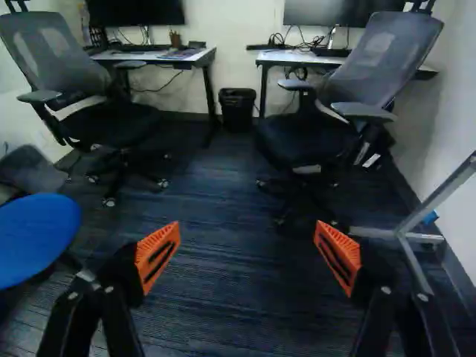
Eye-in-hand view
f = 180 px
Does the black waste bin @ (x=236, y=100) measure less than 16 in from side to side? yes
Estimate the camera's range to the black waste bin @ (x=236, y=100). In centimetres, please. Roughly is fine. 175 cm
